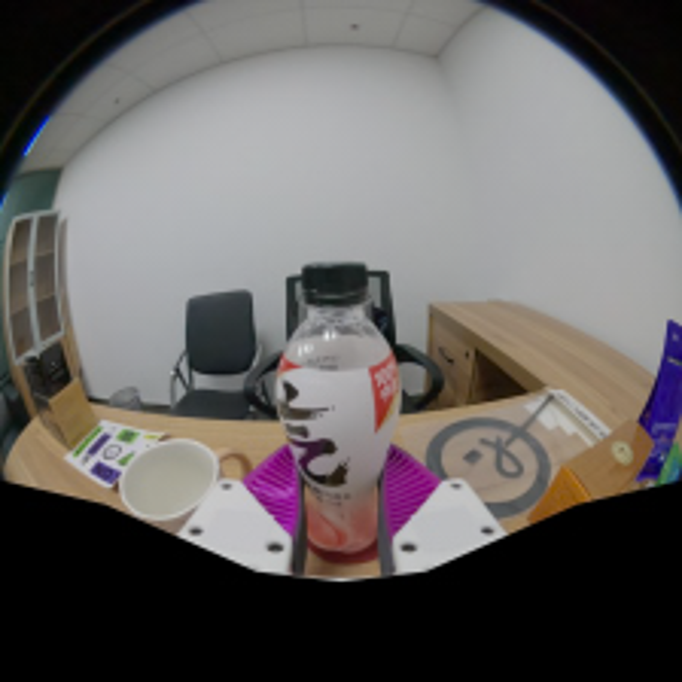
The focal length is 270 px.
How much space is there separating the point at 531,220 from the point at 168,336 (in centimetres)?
206.1

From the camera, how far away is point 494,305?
1.01 metres

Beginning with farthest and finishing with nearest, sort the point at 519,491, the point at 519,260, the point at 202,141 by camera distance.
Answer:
the point at 202,141
the point at 519,260
the point at 519,491

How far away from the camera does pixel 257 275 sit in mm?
1353

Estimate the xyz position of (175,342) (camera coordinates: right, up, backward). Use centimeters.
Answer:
(-104.9, -1.4, -144.5)

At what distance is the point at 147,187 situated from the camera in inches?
44.17

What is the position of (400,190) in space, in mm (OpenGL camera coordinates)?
(314, 799, -1235)

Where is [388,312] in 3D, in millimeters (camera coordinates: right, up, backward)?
(179, 108, -1009)

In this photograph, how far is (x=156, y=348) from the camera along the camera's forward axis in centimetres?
145.0

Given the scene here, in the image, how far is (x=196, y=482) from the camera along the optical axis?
18.5 centimetres

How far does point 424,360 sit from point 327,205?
928mm

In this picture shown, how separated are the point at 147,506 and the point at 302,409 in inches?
7.38

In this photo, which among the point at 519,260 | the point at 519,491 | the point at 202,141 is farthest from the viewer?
the point at 202,141

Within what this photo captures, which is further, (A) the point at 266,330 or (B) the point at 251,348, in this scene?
(A) the point at 266,330

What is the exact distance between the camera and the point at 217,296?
1150 millimetres

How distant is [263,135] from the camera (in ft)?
3.61

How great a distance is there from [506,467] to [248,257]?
1417 millimetres

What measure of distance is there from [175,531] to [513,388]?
2.961 ft

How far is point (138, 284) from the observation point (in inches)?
51.84

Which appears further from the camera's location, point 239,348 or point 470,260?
point 470,260

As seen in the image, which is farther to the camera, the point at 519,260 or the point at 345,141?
the point at 345,141

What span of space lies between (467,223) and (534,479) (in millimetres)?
1457

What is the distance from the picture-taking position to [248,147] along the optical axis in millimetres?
1119
